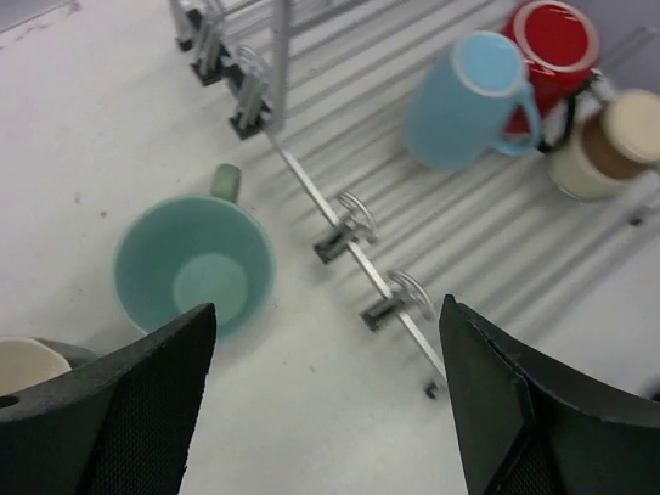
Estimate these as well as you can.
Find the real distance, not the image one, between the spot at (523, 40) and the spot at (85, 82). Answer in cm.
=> 39.8 cm
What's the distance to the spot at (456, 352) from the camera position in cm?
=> 13.1 cm
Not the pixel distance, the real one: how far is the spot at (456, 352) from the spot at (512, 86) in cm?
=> 27.4 cm
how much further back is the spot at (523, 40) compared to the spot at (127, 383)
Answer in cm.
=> 27.9 cm
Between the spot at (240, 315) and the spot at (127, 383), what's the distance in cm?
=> 29.2 cm
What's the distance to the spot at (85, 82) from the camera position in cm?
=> 46.2 cm
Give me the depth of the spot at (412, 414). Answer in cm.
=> 42.4 cm
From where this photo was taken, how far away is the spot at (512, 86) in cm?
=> 34.0 cm
